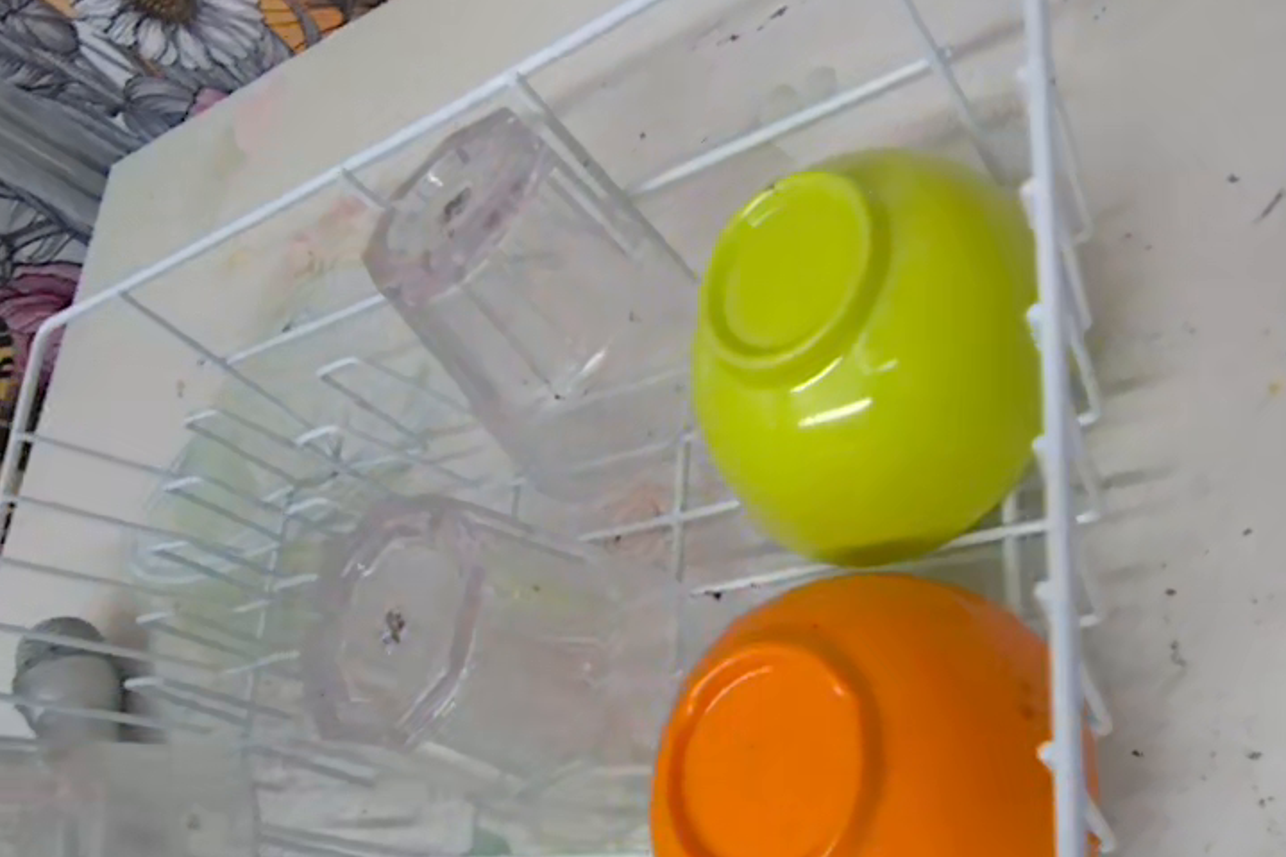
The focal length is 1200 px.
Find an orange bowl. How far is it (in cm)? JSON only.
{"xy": [854, 788], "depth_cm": 25.6}
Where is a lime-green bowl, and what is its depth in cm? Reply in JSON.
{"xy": [866, 355], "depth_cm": 29.4}
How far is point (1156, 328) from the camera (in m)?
0.330
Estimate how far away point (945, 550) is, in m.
0.342
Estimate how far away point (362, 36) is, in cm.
66.8
